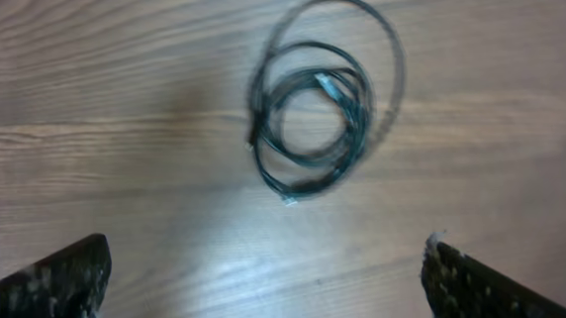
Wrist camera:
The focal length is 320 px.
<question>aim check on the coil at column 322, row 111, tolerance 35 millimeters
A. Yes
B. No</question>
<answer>B</answer>
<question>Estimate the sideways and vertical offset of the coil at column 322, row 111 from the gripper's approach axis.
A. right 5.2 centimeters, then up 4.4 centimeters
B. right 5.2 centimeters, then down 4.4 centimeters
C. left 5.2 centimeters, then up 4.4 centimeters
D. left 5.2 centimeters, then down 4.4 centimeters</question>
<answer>B</answer>
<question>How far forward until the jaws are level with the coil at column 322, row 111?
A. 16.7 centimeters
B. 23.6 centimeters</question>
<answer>B</answer>
